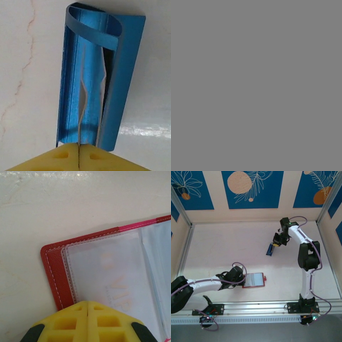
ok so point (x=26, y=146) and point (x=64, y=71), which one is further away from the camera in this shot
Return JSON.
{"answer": "point (x=26, y=146)"}
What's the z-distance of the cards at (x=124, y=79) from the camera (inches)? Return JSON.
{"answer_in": 5.4}
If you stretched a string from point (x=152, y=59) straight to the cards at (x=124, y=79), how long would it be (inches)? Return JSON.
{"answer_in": 0.8}
